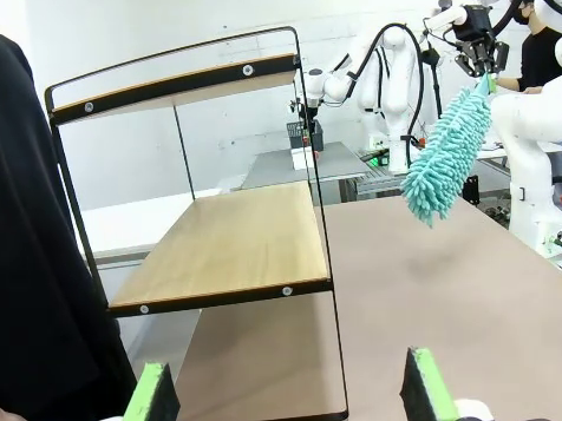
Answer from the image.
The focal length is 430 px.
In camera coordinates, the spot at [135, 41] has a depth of 300 centimetres.
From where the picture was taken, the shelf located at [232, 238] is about 48 centimetres away.
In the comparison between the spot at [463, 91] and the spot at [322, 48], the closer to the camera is the spot at [463, 91].
